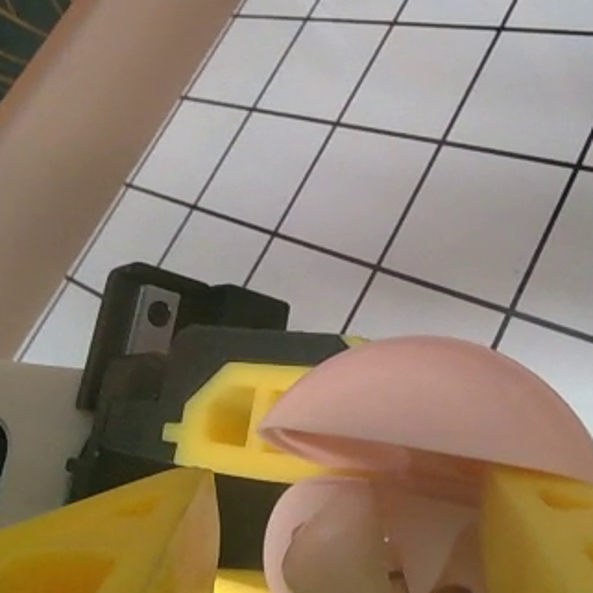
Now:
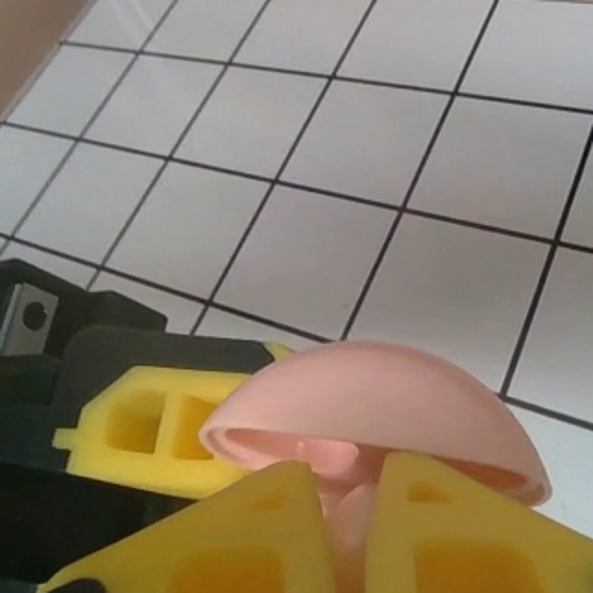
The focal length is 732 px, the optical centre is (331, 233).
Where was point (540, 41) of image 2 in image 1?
out of view
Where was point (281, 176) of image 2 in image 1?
[448, 136]
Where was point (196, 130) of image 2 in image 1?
[363, 93]
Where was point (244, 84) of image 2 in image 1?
[410, 42]
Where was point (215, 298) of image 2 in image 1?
[383, 263]
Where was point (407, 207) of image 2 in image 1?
[583, 164]
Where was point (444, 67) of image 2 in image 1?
out of view
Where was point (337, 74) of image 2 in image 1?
[506, 25]
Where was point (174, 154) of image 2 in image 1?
[341, 119]
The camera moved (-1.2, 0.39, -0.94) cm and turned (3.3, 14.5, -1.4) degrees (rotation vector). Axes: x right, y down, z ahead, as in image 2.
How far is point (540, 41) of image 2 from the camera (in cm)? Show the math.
Same point in image 1: out of view, so can't triangulate
Estimated depth ≈ 51.7 cm
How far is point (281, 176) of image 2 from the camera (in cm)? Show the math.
Same point in image 1: (448, 136)
Lens distortion: small
Corrected for the turn = (448, 136) rotated by (-3.3, -14.5, 1.4) degrees = (263, 180)
Disparity in x = 263 - 281 = -18 px
Pixels from centre = 263 - 331 = -68 px
Depth = (focal length · move right - pixels from centre · move ahead) / disparity = (732 · (-1.2) - (-68) · (-0.94)) / (-18) = (-878.4 - 63.92) / (-18) = -942.32 / (-18) = 52.4 cm
